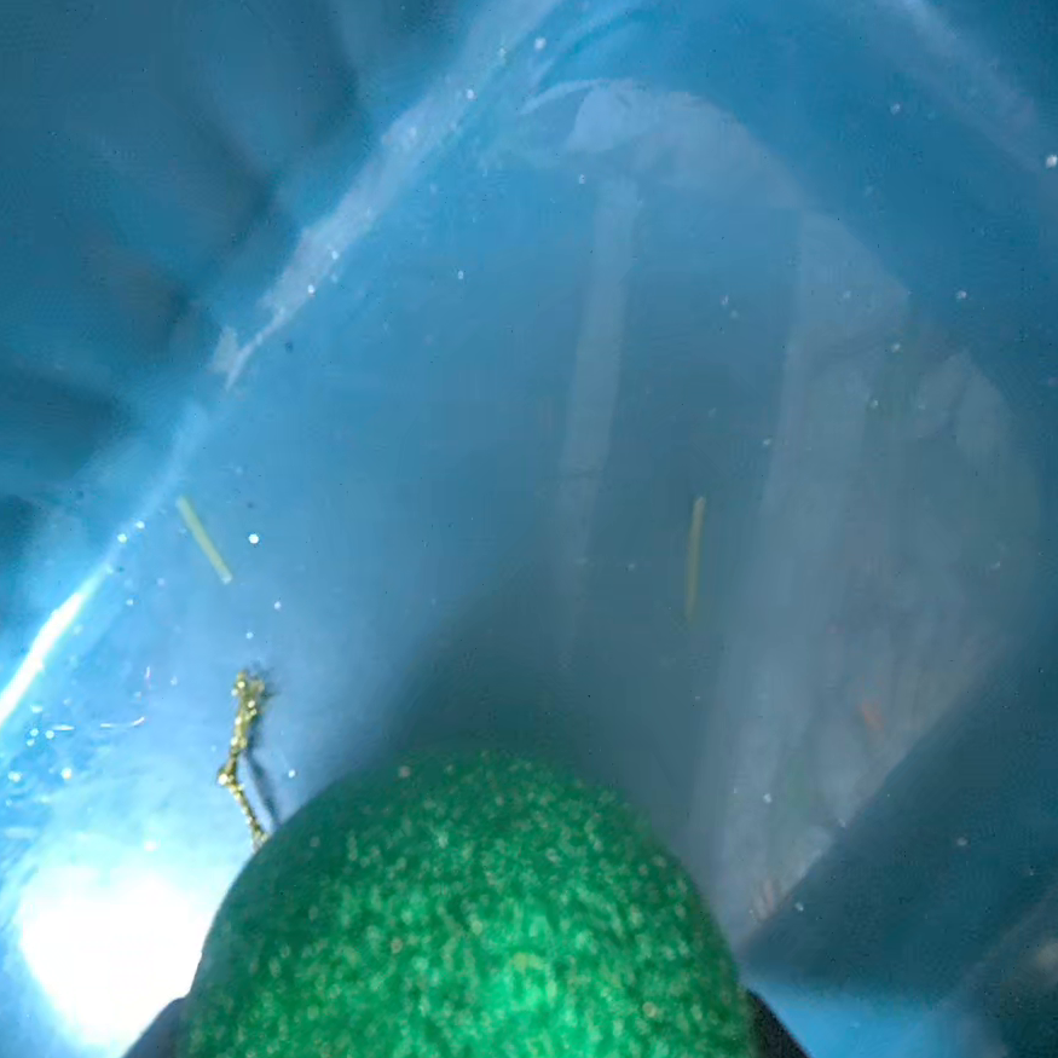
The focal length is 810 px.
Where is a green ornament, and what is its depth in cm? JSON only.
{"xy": [470, 1051], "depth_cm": 6.2}
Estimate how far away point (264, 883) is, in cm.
7.4
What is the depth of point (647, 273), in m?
0.106
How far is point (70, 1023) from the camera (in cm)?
12.0
